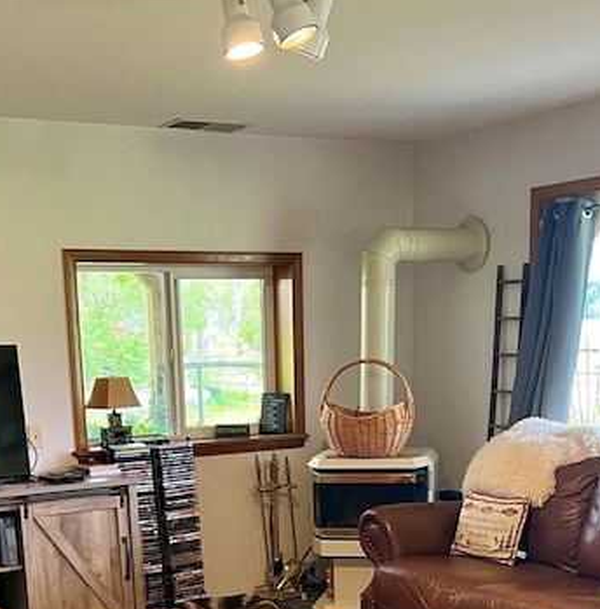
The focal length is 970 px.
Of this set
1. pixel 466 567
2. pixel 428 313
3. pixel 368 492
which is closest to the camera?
pixel 466 567

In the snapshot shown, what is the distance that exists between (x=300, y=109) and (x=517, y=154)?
1.22 meters

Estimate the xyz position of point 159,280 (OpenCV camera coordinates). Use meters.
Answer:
(-0.76, -0.13, 5.29)

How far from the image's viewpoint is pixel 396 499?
15.6ft

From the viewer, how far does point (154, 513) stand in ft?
15.7

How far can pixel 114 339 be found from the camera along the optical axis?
515cm

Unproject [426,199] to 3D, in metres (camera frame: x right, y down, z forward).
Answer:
(0.74, -0.61, 5.81)

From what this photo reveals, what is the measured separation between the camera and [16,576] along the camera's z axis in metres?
4.32

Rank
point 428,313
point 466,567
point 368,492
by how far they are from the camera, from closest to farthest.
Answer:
point 466,567 → point 368,492 → point 428,313

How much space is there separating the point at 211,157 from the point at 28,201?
1.03m

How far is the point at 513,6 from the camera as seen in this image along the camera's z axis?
10.7ft

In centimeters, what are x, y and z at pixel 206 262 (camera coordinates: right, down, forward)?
(-51, -22, 530)

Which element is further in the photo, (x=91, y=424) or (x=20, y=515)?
(x=91, y=424)

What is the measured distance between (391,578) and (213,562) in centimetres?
151

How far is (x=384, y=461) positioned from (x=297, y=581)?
99cm

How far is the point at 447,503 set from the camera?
4.36 m

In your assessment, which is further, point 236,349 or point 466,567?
point 236,349

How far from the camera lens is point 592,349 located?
487cm

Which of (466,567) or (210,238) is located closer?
(466,567)

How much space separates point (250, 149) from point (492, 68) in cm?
169

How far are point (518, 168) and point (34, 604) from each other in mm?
3249

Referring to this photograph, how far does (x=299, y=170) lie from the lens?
18.2ft

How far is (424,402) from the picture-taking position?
19.0ft
